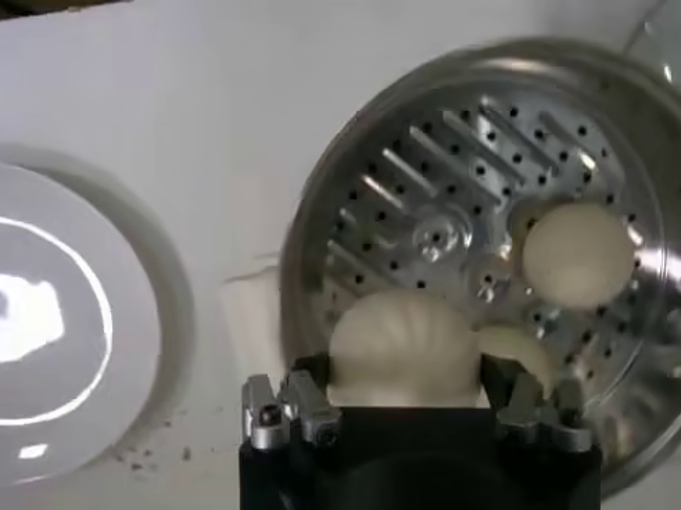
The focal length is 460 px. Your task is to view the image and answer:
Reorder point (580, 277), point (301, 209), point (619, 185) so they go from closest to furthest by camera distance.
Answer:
point (301, 209) → point (580, 277) → point (619, 185)

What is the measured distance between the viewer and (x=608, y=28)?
1.449 ft

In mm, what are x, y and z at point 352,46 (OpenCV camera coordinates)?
(13, -204, 444)

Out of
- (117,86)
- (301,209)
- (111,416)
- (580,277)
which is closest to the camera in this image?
(301,209)

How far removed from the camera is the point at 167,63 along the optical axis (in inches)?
17.52

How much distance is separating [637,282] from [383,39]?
31.9 cm

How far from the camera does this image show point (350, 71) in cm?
44.8

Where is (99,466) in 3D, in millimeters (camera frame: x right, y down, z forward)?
(-260, 229, 515)

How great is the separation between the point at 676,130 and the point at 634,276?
118 millimetres

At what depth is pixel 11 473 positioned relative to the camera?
508 millimetres

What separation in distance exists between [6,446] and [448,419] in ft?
1.772

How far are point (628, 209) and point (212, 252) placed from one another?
380mm

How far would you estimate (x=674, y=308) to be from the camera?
0.314 m

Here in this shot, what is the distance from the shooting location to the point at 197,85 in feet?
1.471

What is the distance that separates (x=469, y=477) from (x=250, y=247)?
38.2cm

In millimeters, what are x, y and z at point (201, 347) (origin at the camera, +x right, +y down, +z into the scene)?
(-144, 97, 493)

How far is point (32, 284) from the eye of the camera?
0.476 metres

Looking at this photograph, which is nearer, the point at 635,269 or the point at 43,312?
the point at 635,269

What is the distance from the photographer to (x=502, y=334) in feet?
1.053

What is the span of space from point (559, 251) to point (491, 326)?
0.076m

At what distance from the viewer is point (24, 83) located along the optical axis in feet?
1.466

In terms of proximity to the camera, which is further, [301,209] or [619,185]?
[619,185]

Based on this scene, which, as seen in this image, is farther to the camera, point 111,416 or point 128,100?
point 111,416
